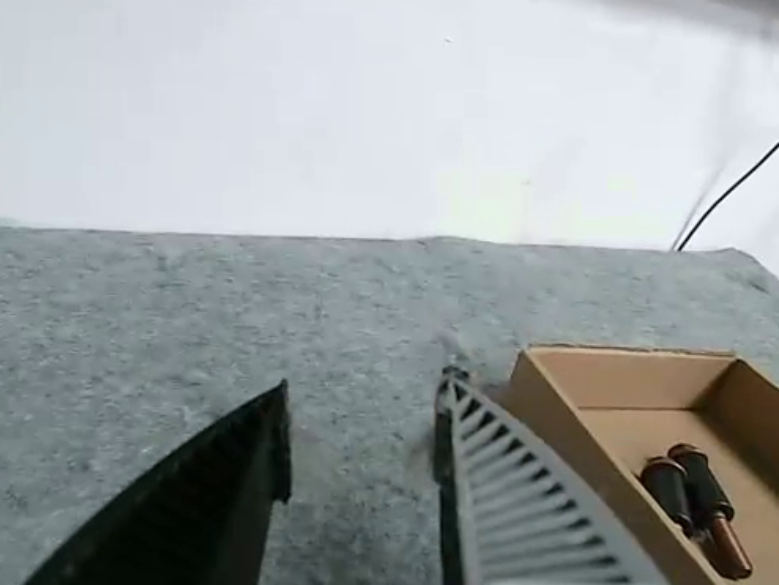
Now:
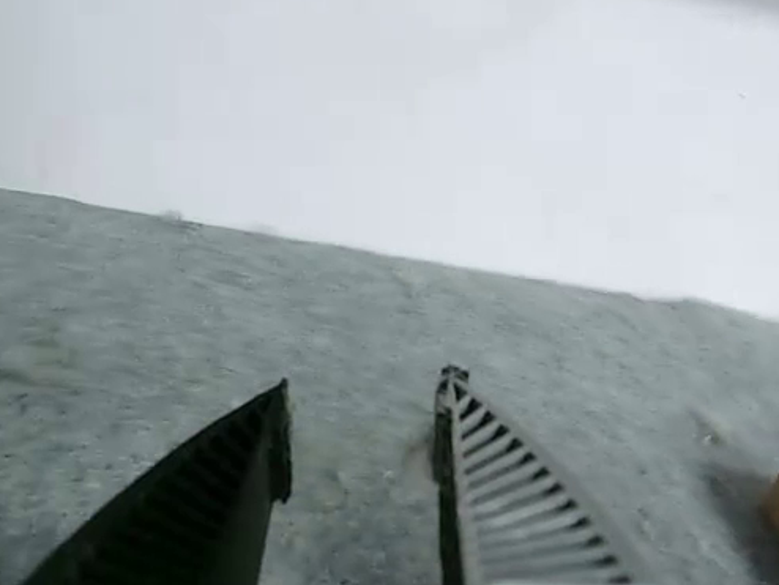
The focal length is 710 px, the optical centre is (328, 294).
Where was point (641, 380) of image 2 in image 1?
[394, 315]
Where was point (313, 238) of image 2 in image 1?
[57, 224]
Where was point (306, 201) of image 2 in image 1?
[42, 185]
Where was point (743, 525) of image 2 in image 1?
hidden
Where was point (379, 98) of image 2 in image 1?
[99, 68]
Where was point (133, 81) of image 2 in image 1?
out of view
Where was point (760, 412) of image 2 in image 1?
[499, 325]
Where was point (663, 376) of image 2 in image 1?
[414, 307]
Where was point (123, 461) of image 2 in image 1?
out of view
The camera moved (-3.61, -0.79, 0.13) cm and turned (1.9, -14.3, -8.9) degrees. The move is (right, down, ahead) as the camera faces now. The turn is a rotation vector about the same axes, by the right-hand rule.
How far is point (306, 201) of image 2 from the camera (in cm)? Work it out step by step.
Same point in image 1: (42, 185)
Lens distortion: small
With the camera's turn undone = (42, 185) rotated by (-1.9, 14.3, 8.9) degrees = (250, 188)
Shift in x = 250 - 306 = -56 px
Pixels from centre = 250 - 328 = -78 px
Depth = (focal length × move right - pixels from centre × move ahead) / shift = (710 × (-3.61) - (-78) × 0.13) / (-56) = (-2563.1 - (-10.14)) / (-56) = -2552.96 / (-56) = 45.6 cm
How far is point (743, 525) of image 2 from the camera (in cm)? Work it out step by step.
Same point in image 1: hidden, so can't triangulate
Estimated depth ≈ 32.0 cm
